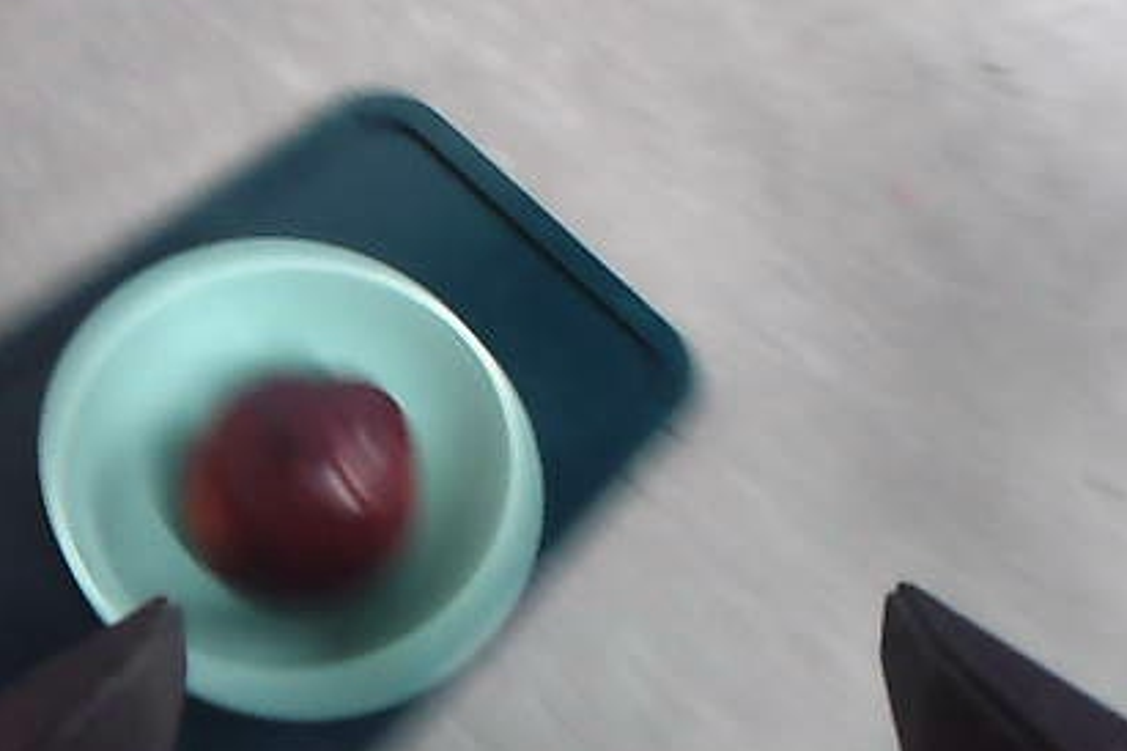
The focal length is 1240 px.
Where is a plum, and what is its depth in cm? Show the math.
Pixel: (303, 481)
Endpoints: (182, 489), (415, 489)
Apparent size = 415 - 182 = 233 px
Real size: about 6.2 cm
Depth = focal length * real size / apparent size = 1240 * 6.2 / 233 = 33.0 cm
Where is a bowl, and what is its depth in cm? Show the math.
Pixel: (467, 357)
Endpoints: (94, 310), (488, 642)
Apparent size = sqrt((488 - 94)^2 + (642 - 310)^2) = 515 px
Real size: about 13.8 cm
Depth = focal length * real size / apparent size = 1240 * 13.8 / 515 = 33.2 cm
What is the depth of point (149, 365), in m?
0.344
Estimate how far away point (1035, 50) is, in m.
0.573
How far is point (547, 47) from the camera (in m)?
0.490
